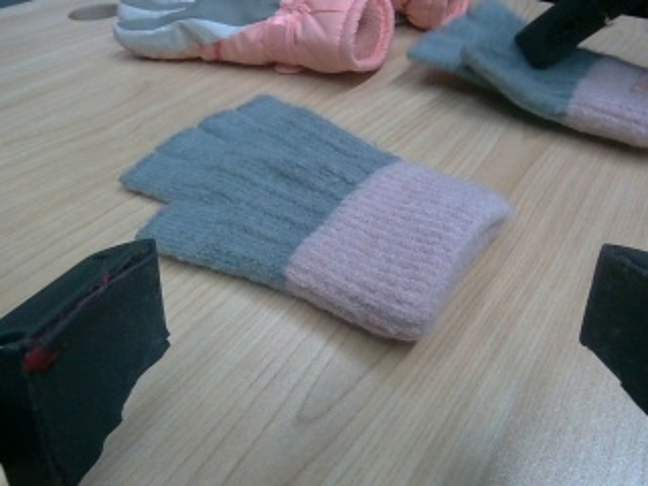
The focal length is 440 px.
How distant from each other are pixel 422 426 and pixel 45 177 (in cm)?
20.5

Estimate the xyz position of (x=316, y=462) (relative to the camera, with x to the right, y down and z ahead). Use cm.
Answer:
(-0.2, 5.9, 11.7)

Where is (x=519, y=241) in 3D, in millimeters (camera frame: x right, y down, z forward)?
(79, 0, 175)

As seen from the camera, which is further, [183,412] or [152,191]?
[152,191]

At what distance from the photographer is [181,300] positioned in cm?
15.7

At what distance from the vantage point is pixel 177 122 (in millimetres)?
250

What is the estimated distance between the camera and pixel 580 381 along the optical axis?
13.1 cm

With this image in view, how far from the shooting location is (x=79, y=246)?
179 mm

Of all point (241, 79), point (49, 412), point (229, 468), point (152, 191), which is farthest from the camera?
point (241, 79)

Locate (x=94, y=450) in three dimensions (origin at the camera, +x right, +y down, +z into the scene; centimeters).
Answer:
(-3.8, 3.4, 7.2)

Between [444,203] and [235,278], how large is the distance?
0.082 m

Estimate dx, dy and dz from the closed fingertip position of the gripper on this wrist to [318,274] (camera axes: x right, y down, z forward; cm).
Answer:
(-1.3, 0.3, 3.9)

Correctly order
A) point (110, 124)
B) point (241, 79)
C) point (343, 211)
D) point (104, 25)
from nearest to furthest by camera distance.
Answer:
point (343, 211), point (110, 124), point (241, 79), point (104, 25)

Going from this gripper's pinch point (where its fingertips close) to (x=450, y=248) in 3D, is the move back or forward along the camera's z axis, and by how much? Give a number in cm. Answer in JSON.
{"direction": "forward", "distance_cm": 3.3}

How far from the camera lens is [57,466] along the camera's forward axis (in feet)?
0.211

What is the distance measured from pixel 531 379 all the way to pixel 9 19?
49.1 cm

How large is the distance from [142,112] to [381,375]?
0.697ft

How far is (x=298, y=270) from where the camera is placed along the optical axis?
0.154 meters

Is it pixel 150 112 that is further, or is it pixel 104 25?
pixel 104 25

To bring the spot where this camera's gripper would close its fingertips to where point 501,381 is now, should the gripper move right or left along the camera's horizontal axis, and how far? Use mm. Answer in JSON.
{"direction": "right", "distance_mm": 42}

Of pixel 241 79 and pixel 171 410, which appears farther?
pixel 241 79

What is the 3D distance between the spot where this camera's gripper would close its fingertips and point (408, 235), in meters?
0.044

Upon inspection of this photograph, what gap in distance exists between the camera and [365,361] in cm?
13.8

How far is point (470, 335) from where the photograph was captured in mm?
144

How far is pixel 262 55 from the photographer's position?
0.284m

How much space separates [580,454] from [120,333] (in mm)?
119

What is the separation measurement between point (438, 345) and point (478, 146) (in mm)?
125
